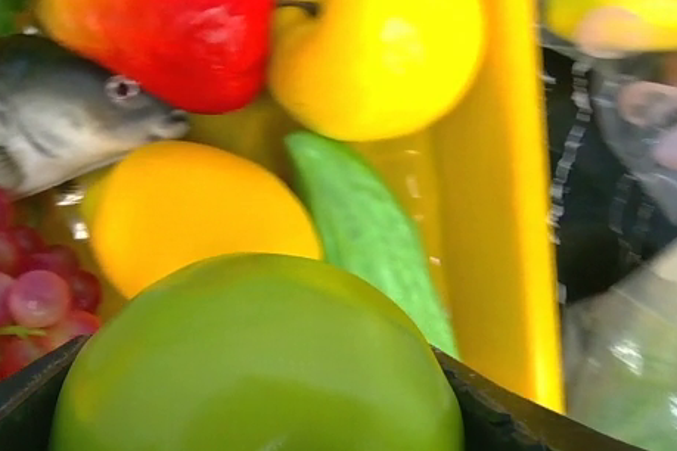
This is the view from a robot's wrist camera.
From the camera's view, does the gripper sit left or right of the red fruit at (170, 11)? Format: JSON -> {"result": "right"}
vertically in the picture, does the red fruit at (170, 11) go down or up to reach the yellow tray at (472, 176)? Format: JSON -> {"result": "down"}
To bring the red fruit at (170, 11) to the yellow tray at (472, 176), should the robot move it toward the left or the right side of the image? Format: JSON -> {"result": "right"}
